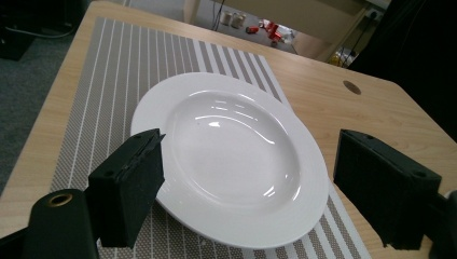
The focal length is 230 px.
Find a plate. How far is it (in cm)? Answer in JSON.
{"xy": [243, 191], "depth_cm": 24.3}
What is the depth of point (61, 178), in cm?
18.8
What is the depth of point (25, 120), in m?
0.855
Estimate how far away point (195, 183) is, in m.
0.224
